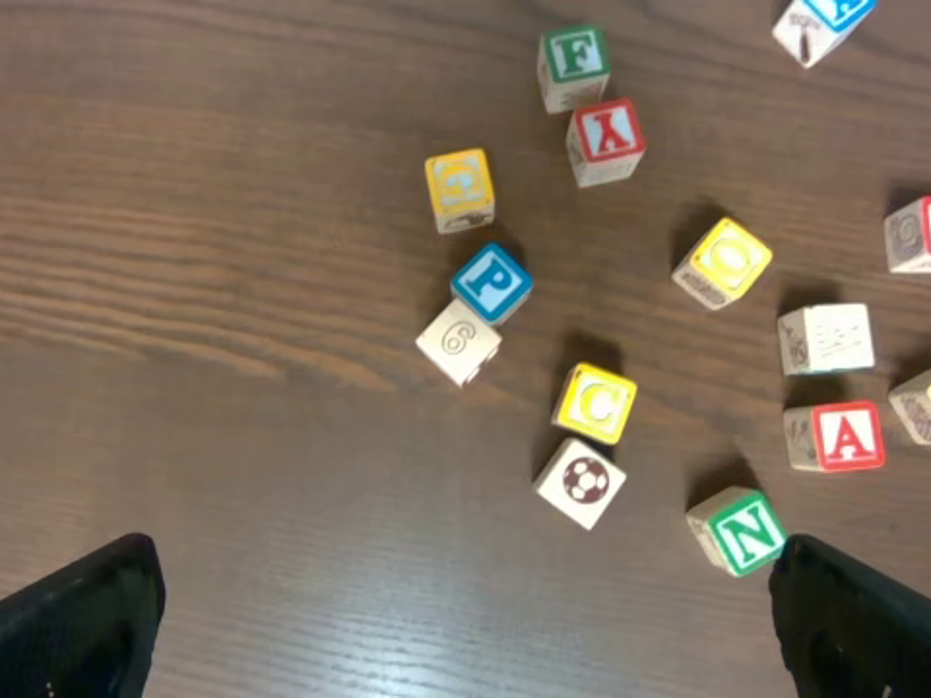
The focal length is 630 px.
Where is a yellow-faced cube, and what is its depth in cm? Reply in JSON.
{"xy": [600, 394], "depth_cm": 29.4}
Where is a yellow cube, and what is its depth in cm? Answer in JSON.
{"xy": [458, 171], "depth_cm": 31.1}
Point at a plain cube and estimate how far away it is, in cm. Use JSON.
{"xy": [458, 342], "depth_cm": 29.9}
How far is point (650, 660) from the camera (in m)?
0.30
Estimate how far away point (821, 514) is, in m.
0.31
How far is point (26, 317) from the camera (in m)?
0.34
